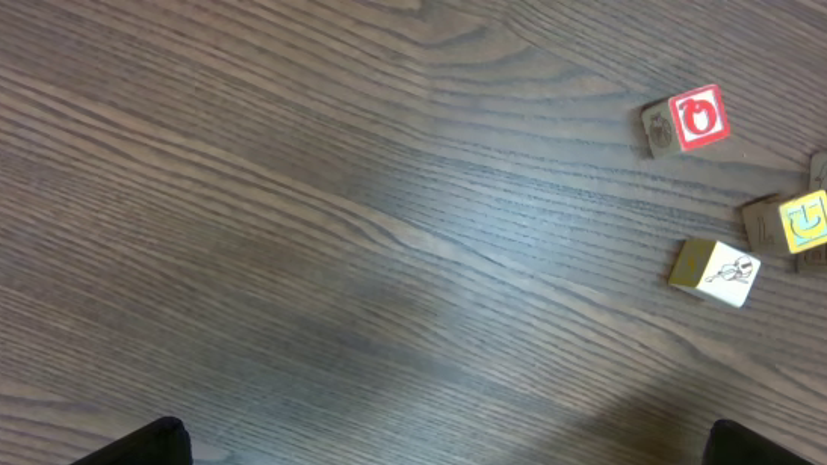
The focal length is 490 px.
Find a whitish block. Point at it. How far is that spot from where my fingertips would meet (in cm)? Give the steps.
Where the fingertips would meet: pixel (433, 446), depth ≈ 9.5 cm
Whitish block: pixel (714, 270), depth ≈ 27.2 cm
Ahead = object depth - fingertip depth = 27.2 - 9.5 = 17.7 cm
Right of the fingertips ≈ 15.5 cm
Down from the fingertips ≈ -3.5 cm
Straight-line distance = √(ahead² + right² + down²) = √(17.7² + 15.5² + (-3.5)²) = 23.8 cm
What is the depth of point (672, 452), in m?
0.312
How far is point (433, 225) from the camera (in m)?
0.286
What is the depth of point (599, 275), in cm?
29.8
